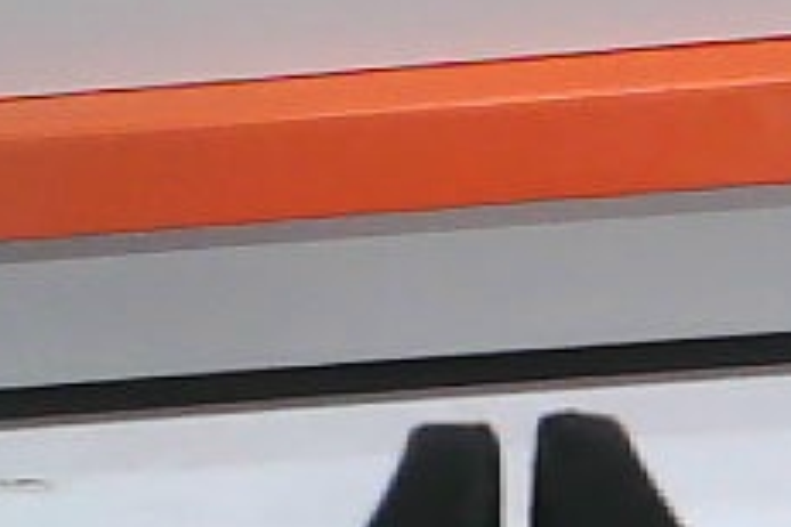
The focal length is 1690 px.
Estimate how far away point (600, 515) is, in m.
0.102
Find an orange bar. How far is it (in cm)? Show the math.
Location: (446, 131)
Edges: (267, 79), (278, 219)
Span in the image = sqrt((278 - 267)**2 + (219 - 79)**2) = 140 px
Real span ~ 2.8 cm
Distance = focal length * real span / span in the image = 1690 * 2.8 / 140 = 33.8 cm
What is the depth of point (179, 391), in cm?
36.7
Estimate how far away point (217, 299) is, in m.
0.347
